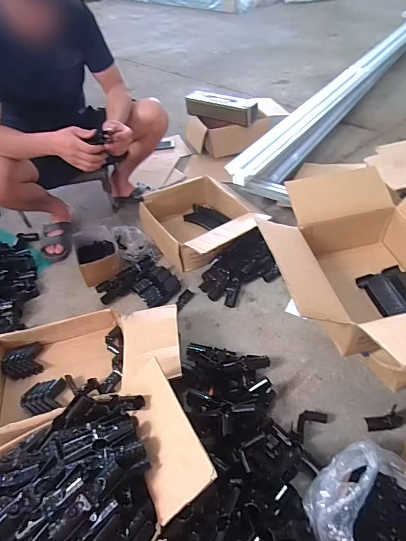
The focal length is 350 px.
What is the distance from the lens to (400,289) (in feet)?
2.902

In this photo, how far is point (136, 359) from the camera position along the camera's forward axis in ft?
2.693

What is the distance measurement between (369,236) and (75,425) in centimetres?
86.1

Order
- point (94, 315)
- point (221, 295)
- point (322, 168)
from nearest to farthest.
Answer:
point (94, 315)
point (221, 295)
point (322, 168)

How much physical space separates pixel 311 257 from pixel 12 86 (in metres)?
1.045

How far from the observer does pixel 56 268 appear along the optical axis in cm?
128.7

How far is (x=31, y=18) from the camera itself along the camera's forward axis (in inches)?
40.21

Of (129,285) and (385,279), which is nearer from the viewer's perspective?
(385,279)

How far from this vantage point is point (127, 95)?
1.205 metres

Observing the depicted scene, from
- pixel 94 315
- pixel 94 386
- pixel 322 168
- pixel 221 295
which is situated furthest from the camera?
pixel 322 168

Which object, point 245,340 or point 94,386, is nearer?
point 94,386

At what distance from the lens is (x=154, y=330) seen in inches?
34.49

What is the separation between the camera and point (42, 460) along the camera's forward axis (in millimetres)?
634

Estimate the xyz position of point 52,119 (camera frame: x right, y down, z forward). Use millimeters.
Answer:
(-534, -534, 1247)

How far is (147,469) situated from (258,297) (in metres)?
0.606

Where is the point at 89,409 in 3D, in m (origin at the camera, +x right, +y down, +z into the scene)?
(-0.240, 0.293, 0.742)

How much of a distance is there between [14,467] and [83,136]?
0.811 meters

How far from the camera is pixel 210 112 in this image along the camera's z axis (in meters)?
1.675

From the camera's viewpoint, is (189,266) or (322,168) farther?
(322,168)

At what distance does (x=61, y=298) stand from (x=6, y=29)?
2.628 ft

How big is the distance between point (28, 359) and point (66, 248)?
51.5 centimetres

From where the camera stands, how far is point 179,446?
62.9cm

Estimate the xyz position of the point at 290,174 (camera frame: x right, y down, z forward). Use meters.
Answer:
(0.364, -0.398, 1.461)
